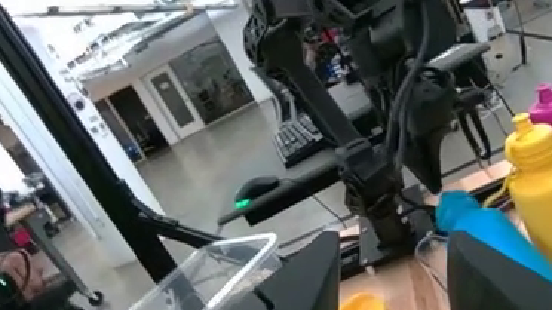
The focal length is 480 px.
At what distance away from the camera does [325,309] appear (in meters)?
0.083

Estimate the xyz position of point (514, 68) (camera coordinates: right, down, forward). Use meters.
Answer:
(2.287, -0.833, 4.339)

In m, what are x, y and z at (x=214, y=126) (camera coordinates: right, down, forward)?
(-0.713, -0.336, 5.966)

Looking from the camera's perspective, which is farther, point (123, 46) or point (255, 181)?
point (123, 46)

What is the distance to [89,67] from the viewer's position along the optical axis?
18.145ft

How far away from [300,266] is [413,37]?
416 mm

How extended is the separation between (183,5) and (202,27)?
33.5cm

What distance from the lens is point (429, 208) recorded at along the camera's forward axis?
2.446ft

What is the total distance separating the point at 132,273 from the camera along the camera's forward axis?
459.8 cm

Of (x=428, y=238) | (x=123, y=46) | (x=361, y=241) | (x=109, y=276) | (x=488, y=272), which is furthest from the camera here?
(x=123, y=46)

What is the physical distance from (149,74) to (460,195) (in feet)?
18.267

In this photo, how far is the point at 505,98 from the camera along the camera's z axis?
372.5 centimetres

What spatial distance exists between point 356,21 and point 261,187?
29.58 inches

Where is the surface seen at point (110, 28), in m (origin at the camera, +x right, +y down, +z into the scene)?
(-1.714, -1.329, 5.397)

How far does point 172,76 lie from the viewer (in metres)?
5.732

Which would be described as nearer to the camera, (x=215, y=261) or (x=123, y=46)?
(x=215, y=261)

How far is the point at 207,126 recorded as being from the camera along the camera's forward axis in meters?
6.018

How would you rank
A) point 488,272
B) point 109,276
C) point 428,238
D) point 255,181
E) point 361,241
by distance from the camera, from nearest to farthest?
1. point 488,272
2. point 428,238
3. point 361,241
4. point 255,181
5. point 109,276

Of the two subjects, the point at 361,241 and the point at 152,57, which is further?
the point at 152,57

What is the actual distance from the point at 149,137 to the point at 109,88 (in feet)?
2.263

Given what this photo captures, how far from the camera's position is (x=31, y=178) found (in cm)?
526.8

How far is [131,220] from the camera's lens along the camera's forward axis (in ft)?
2.572

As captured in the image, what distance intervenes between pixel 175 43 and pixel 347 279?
5.352 meters
